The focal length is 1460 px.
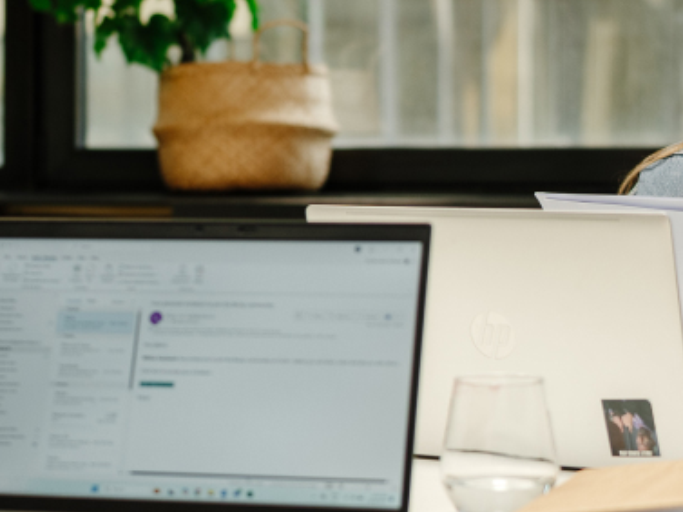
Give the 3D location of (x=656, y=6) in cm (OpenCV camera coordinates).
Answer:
(65, -52, 297)

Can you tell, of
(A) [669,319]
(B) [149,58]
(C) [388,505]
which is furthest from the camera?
(B) [149,58]

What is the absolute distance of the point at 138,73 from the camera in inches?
127

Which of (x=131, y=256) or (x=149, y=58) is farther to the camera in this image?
(x=149, y=58)

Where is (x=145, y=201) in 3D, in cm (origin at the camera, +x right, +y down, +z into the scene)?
(-37, -10, 280)

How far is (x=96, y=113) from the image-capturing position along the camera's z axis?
3.24 meters

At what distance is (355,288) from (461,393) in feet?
0.43

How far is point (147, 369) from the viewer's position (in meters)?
1.12

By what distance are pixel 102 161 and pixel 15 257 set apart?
2053 mm

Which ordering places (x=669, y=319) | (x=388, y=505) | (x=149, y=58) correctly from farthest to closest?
(x=149, y=58) > (x=669, y=319) > (x=388, y=505)

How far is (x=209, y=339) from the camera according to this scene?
111 centimetres

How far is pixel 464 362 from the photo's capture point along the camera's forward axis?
1.36 meters

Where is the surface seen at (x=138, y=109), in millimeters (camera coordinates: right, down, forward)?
(-450, -326, 3243)

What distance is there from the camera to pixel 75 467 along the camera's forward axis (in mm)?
1132

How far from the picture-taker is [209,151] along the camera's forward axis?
281cm

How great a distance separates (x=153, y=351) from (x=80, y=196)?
1892 millimetres

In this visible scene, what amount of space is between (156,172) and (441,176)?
62 centimetres

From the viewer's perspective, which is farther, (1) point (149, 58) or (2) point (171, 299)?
(1) point (149, 58)

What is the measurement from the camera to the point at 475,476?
118cm

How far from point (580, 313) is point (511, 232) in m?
0.10

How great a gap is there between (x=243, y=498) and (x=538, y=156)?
2.01m

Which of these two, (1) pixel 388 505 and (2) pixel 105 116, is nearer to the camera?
(1) pixel 388 505

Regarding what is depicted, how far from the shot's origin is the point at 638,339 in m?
1.30
